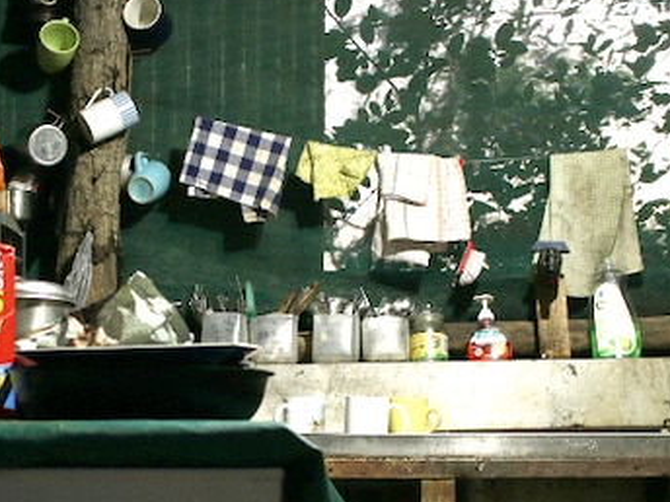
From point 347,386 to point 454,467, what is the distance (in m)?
0.76

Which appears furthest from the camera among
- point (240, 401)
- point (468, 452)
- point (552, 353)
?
point (552, 353)

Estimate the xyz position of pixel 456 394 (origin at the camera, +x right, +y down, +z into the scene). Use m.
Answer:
(0.37, 0.44, 4.04)

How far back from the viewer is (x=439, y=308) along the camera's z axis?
14.1 ft

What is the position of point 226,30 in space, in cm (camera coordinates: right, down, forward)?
(-36, -73, 440)

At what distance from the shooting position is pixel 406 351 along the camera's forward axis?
13.4 feet

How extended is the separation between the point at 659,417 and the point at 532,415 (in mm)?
378

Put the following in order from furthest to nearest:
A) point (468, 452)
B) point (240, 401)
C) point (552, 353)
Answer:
point (552, 353)
point (468, 452)
point (240, 401)

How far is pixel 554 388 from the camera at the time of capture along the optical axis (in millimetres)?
4045

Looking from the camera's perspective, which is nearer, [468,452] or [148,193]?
[468,452]

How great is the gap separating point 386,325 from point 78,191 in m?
1.06

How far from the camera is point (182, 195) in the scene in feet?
14.2

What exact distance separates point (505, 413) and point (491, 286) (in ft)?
1.51

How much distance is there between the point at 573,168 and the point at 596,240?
0.25 meters

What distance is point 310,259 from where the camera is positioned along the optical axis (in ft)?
14.1

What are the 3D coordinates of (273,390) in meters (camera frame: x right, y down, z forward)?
(-0.19, 0.43, 4.07)

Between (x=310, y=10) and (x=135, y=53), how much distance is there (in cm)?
59

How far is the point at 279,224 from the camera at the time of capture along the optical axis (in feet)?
14.2

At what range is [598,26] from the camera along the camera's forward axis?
14.4 ft

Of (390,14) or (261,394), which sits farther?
(390,14)

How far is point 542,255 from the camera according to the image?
13.6ft

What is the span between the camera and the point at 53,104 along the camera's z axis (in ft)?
14.2

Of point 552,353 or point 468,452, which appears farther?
point 552,353
